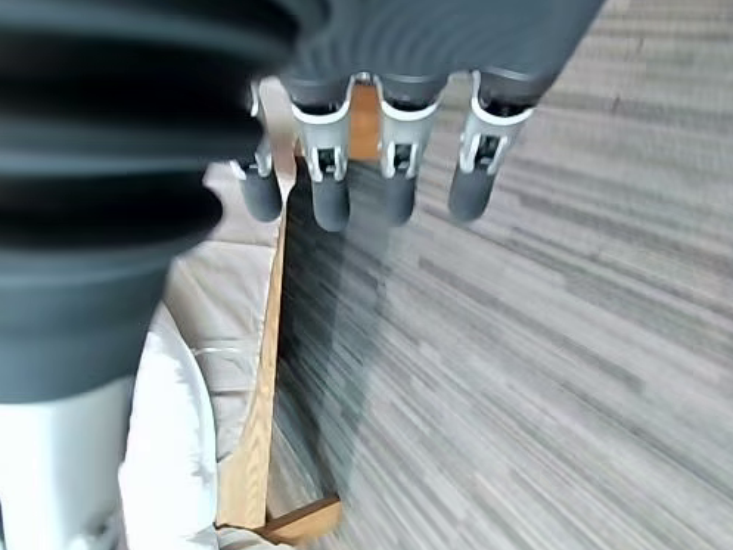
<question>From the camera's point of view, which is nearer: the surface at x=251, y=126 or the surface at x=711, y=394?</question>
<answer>The surface at x=251, y=126.</answer>
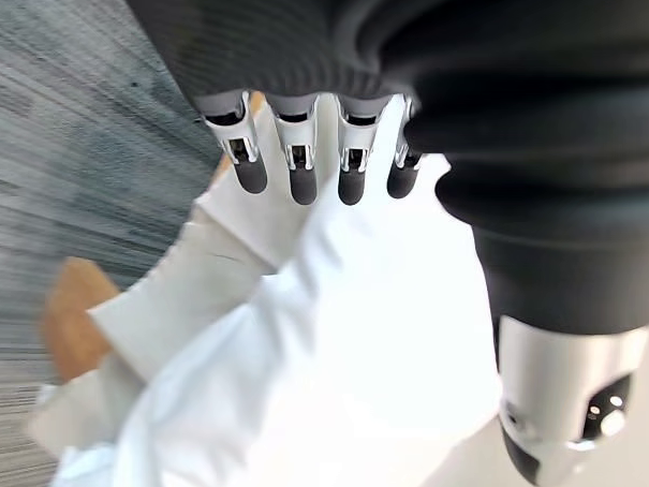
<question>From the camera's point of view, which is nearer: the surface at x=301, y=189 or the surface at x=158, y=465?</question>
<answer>The surface at x=301, y=189.</answer>
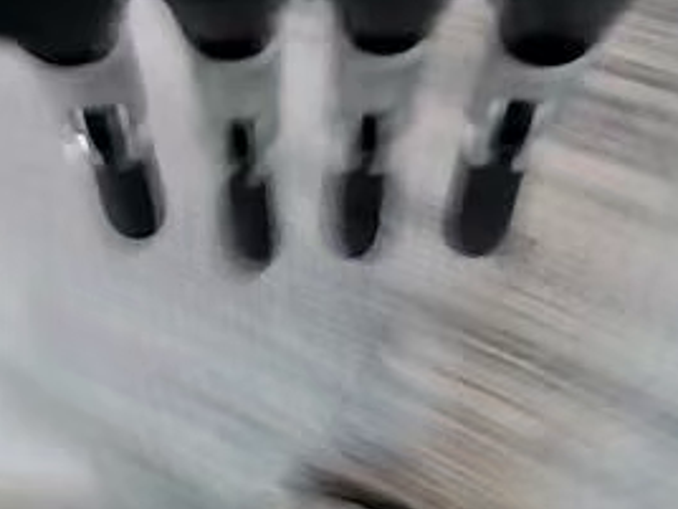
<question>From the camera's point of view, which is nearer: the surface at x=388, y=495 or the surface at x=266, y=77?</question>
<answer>The surface at x=266, y=77.</answer>
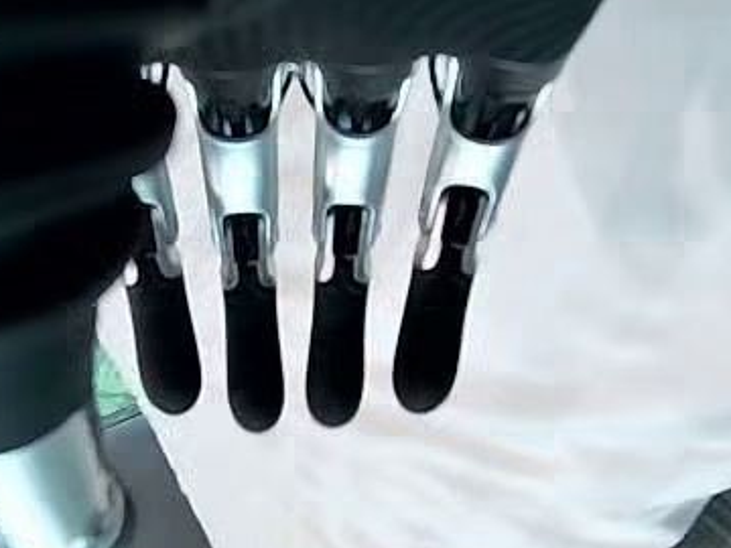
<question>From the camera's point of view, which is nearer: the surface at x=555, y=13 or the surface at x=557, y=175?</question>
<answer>The surface at x=555, y=13.</answer>
